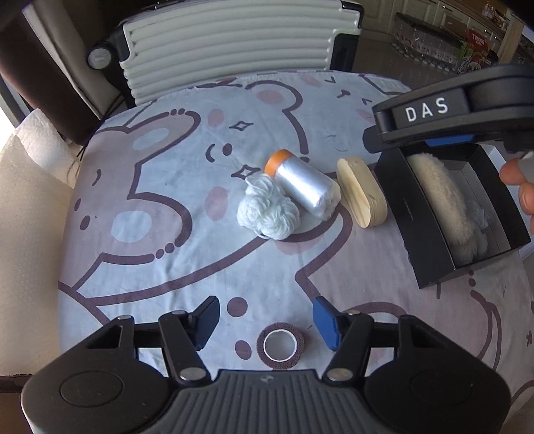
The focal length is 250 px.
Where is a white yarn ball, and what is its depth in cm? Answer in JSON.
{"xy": [266, 211], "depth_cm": 24.4}
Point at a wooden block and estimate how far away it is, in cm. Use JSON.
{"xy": [360, 189], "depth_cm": 25.0}
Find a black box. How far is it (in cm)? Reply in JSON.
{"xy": [468, 162], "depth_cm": 29.7}
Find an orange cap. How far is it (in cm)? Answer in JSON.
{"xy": [280, 156], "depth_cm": 27.4}
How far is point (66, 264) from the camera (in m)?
0.279
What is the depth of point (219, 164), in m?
0.322
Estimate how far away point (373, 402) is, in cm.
4.6
